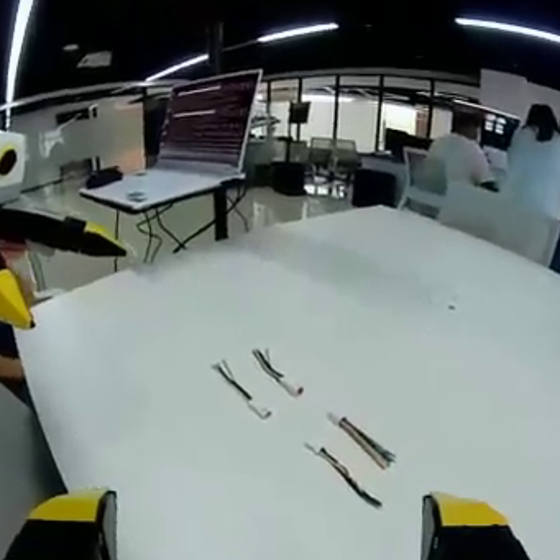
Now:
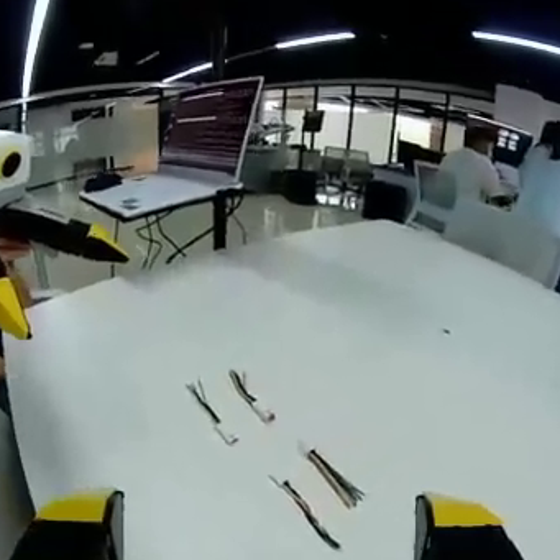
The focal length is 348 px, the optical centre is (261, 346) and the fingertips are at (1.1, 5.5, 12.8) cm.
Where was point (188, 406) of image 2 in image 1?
[216, 385]
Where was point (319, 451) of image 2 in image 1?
[349, 418]
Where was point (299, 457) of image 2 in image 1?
[331, 425]
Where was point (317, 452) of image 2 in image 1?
[348, 420]
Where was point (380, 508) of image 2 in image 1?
[409, 469]
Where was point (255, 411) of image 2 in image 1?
[283, 386]
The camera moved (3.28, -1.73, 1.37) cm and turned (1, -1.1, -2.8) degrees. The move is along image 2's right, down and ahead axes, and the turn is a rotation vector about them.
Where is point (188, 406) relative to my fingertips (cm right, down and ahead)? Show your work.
Match in image 1: (216, 385)
Lens distortion: small
Without the rotation = (216, 385) rotated by (-1, 1.1, 2.8) degrees = (221, 389)
Shift in x = 221 − 188 = 33 px
Pixels from centre = 221 − 261 = -40 px
Depth = (focal length × move right − pixels from centre × move ahead) / shift = (348 × 3.28 − (-40) × 1.37) / 33 = (1141.44 − (-54.8)) / 33 = 1196.24 / 33 = 36.2 cm
Right of the camera ≈ -7.8 cm
Down from the camera ≈ 6.4 cm
Offset = (right, down, depth) − fingertips = (-7.8, 6.4, 36.2) − (1.1, 5.5, 12.8) = (-8.9, 0.9, 23.4) cm
Between the fingers? no
